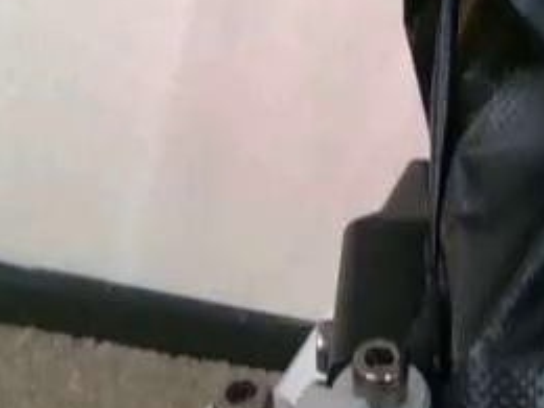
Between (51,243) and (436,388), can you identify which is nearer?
(436,388)

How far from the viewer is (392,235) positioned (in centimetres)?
11.5

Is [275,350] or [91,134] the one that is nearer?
[91,134]

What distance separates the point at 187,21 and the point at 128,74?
47 millimetres

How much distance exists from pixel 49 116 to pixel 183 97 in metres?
0.080

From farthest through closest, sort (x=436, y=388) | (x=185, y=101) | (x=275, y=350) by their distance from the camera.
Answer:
(x=275, y=350) → (x=185, y=101) → (x=436, y=388)

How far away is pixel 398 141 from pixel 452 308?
373 millimetres

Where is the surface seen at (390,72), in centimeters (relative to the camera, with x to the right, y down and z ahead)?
(7.6, -6.3, 42.4)

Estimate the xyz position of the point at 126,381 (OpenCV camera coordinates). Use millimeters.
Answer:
(-109, 104, 555)

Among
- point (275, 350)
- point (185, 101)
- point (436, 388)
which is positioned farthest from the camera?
point (275, 350)

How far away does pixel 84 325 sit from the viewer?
553mm

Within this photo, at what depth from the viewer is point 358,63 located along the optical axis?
1.378ft

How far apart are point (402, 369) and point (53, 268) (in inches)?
18.37

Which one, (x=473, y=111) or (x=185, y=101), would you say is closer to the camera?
(x=473, y=111)

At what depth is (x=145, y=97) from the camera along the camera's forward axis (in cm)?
43.2

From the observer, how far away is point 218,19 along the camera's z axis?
1.311ft

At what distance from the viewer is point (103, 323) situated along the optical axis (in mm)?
553

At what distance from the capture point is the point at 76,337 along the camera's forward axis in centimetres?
55.6

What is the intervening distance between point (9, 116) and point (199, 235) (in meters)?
0.138

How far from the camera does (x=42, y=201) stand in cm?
48.3

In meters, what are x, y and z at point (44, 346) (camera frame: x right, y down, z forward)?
(-0.166, 0.080, 0.546)

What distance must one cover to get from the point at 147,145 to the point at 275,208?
0.095 meters

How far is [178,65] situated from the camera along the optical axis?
418mm
